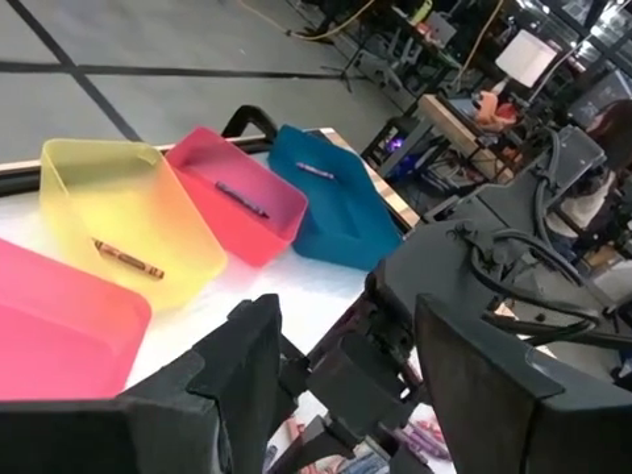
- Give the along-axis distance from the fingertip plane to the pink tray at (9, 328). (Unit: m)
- Approx. 0.210m.
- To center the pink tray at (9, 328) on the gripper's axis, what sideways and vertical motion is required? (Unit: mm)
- It's 261mm left and 134mm down in the gripper's frame.
